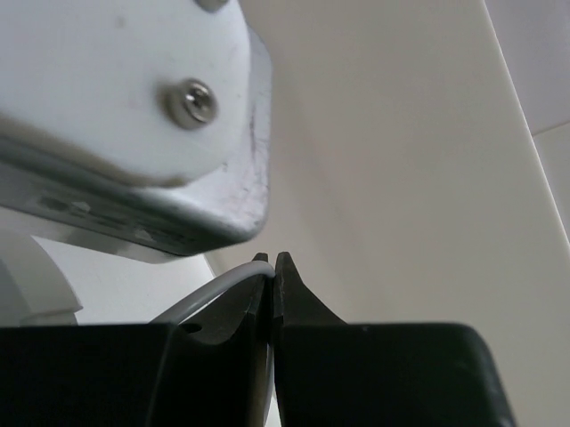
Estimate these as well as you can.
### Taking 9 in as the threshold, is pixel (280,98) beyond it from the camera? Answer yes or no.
Yes.

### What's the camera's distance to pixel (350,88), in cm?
Somewhere near 48.5 cm.

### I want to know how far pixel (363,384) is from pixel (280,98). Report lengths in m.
About 0.530 m.

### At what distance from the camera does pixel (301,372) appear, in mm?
The depth is 31 mm.

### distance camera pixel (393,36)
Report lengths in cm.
That's 44.5 cm.

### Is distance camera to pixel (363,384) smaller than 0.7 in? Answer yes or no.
No.

